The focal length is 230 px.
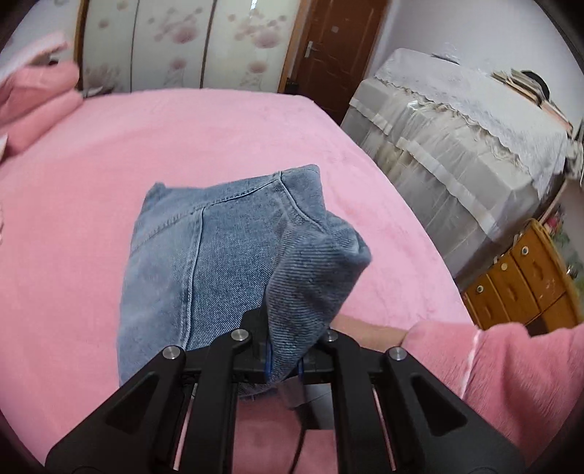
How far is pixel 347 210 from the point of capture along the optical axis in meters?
0.599

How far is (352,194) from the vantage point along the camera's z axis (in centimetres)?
66.6

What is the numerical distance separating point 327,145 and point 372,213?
1.427 feet

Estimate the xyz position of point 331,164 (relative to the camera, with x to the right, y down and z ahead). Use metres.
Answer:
(0.148, -0.255, 0.775)

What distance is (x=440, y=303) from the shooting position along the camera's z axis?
44.2 centimetres

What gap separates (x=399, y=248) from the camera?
1.783 ft

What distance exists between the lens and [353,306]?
15.61 inches

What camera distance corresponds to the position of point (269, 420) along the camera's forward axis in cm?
23.4

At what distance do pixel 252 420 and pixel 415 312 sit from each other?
15.09 inches

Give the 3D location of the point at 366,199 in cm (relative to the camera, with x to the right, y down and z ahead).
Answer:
(23.6, -11.2, 66.6)

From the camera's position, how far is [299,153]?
78.2 cm

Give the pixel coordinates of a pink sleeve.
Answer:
(511,371)

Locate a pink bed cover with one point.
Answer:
[91,204]

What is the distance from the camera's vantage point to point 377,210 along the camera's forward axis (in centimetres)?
63.9

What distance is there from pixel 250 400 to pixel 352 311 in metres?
0.236
